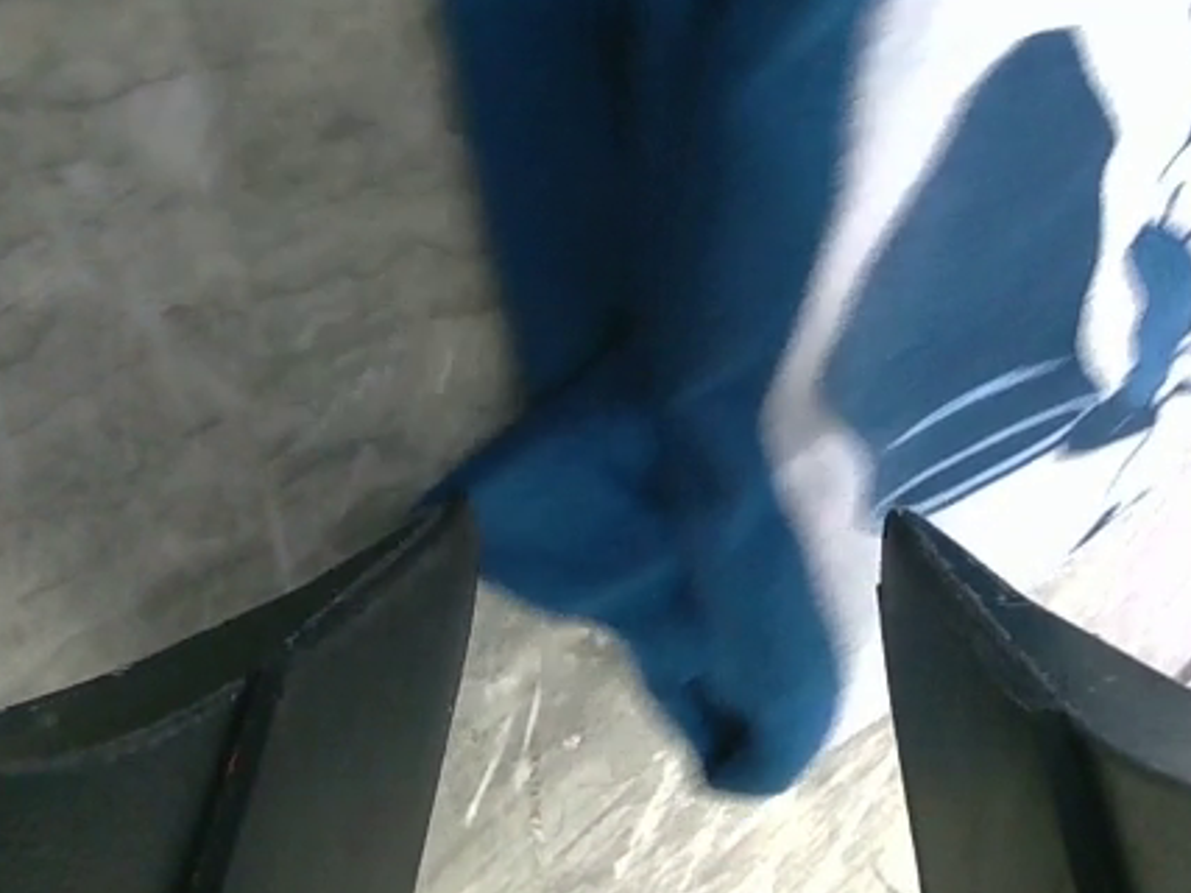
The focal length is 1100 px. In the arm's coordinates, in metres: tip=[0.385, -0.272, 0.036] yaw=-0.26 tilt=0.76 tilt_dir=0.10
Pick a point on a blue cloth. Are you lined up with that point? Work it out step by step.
Blue cloth: pixel (927, 140)
Where the gripper would land, going straight down: (630, 496)
Gap right in the image ≈ 0.033 m
Gap up in the image ≈ 0.050 m
Image right, in the arm's axes = (cos(yaw), sin(yaw)) = (cos(-0.26), sin(-0.26)) = (0.966, -0.257)
Image up, in the arm's axes = (-sin(yaw), cos(yaw)) = (0.257, 0.966)
Move = gap right × image right + gap up × image up = 0.033 × (0.966, -0.257) + 0.050 × (0.257, 0.966) = (0.045, 0.040) m
Target = tip + move = (0.385, -0.272) + (0.045, 0.040) = (0.430, -0.232) m
Length of the move = √(0.045² + 0.040²) = 0.060 m
Lined up (within 0.02 m)? 0.060 ≥ 0.02, so no
